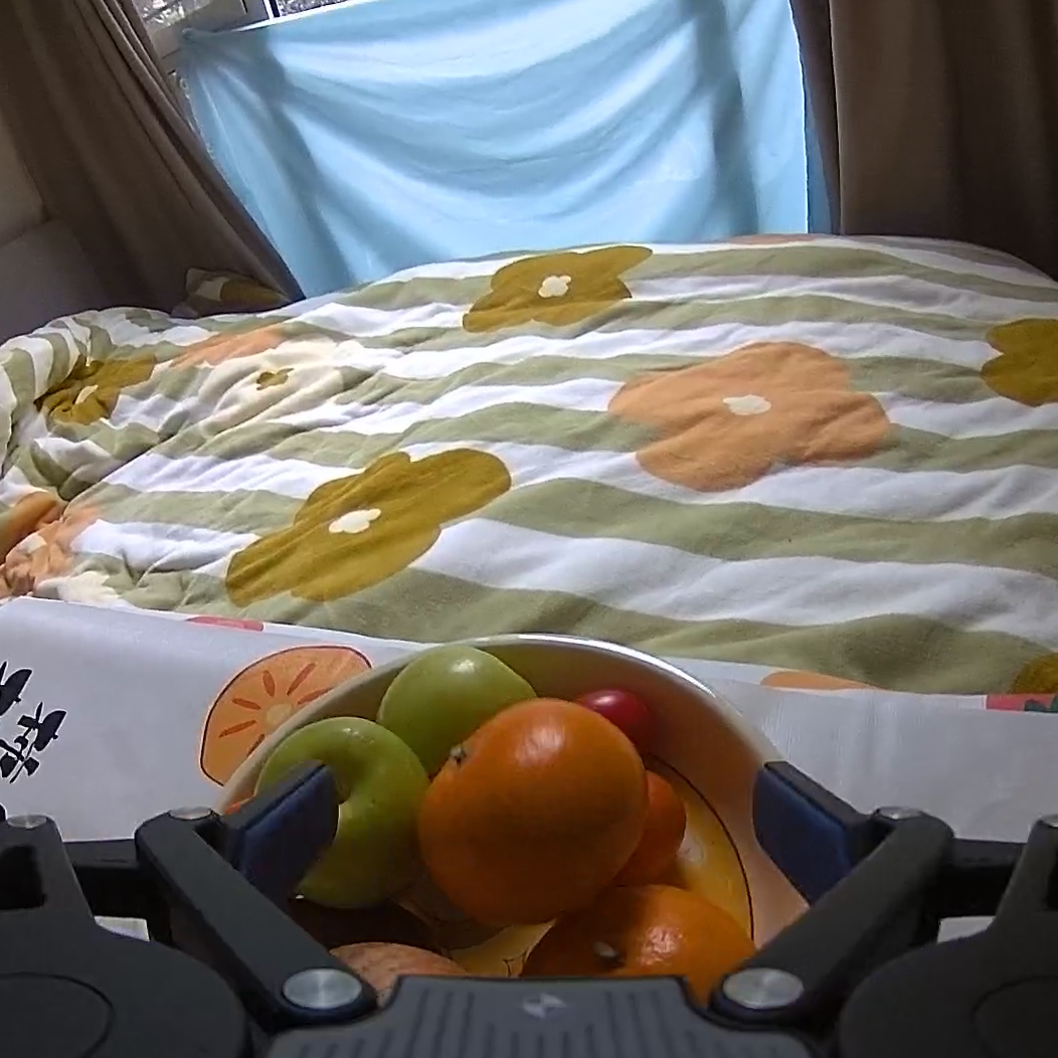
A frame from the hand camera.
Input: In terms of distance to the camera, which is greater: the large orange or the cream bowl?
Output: the cream bowl
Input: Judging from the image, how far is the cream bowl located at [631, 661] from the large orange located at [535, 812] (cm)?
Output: about 9.4 cm
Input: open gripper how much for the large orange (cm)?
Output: about 5.8 cm
